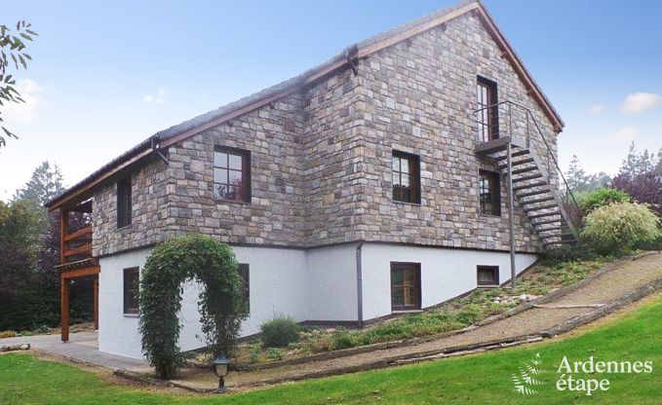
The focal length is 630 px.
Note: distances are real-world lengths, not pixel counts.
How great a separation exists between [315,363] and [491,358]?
3.35 meters

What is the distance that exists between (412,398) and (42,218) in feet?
117

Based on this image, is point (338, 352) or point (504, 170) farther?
point (504, 170)

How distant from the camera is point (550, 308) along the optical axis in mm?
13000

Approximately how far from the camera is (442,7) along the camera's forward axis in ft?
57.4

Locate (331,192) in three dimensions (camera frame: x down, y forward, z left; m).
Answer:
(-0.25, 15.34, -0.02)

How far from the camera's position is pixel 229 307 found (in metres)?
11.8

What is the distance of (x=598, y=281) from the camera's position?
15.0 meters

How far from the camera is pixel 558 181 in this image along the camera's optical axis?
20.9 metres

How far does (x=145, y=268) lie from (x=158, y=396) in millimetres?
2643

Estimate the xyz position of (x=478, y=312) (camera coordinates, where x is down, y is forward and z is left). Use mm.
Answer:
(2349, 13359, -3126)

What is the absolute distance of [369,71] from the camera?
15289mm

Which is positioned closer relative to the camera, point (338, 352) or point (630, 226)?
point (338, 352)

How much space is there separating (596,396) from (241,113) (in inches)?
413

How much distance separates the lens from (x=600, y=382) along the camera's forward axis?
7.40m

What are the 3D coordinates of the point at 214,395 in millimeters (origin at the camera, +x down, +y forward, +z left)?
(2939, 9555, 1777)

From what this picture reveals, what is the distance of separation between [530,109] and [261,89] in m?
9.67

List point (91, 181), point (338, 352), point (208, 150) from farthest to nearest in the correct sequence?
1. point (91, 181)
2. point (208, 150)
3. point (338, 352)

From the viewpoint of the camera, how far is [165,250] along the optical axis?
37.6 feet

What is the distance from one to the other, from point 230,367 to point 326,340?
1.97m

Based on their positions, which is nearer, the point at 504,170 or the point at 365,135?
the point at 365,135

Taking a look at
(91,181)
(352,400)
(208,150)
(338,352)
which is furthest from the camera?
(91,181)

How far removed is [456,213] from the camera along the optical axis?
16906 mm
